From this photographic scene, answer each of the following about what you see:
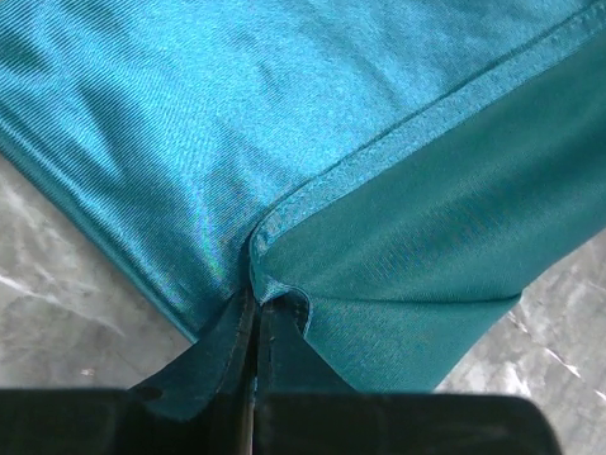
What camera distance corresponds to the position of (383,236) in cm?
15.6

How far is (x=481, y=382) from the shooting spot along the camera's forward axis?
7.62 inches

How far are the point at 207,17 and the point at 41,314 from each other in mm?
92

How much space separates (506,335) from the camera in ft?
0.628

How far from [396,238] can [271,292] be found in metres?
0.045

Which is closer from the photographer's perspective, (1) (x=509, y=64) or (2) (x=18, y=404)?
(2) (x=18, y=404)

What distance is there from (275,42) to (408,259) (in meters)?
0.076

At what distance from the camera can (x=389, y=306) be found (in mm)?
161

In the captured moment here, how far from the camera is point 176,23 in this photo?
124 millimetres

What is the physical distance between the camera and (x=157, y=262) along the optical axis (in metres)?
0.135

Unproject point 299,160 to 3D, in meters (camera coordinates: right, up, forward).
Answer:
(-0.001, 0.019, 0.146)

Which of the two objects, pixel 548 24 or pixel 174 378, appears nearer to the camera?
pixel 174 378

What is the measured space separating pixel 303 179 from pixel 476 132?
0.189 feet

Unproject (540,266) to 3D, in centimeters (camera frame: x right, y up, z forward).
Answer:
(8.4, -1.4, 18.1)

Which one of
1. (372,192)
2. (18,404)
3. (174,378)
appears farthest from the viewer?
(372,192)

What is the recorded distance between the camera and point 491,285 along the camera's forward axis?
0.570ft

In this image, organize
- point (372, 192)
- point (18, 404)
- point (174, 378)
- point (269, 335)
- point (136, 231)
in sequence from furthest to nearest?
point (372, 192)
point (136, 231)
point (269, 335)
point (174, 378)
point (18, 404)

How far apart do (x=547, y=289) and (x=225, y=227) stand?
0.127m

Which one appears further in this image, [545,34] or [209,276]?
[545,34]

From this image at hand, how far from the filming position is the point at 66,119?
119 mm

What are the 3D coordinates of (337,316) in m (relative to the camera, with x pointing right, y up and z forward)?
(0.011, -0.028, 0.155)

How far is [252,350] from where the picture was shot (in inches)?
3.86

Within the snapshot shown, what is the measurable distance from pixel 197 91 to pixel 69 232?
0.051 meters
